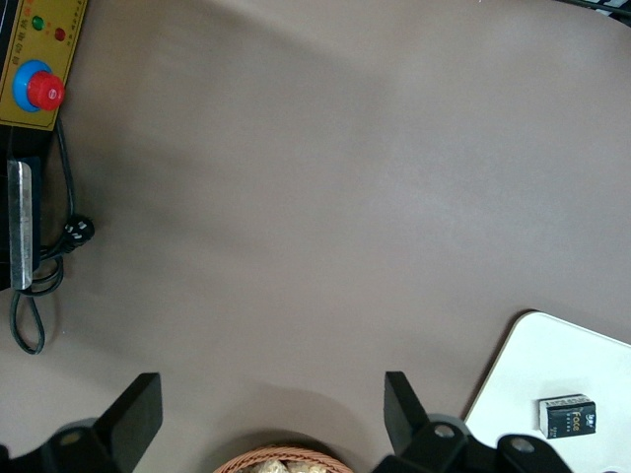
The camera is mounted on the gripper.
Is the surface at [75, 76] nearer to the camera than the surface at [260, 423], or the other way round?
The surface at [75, 76]
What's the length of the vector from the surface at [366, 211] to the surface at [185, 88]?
285 mm
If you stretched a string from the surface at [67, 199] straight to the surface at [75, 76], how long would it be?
163 mm
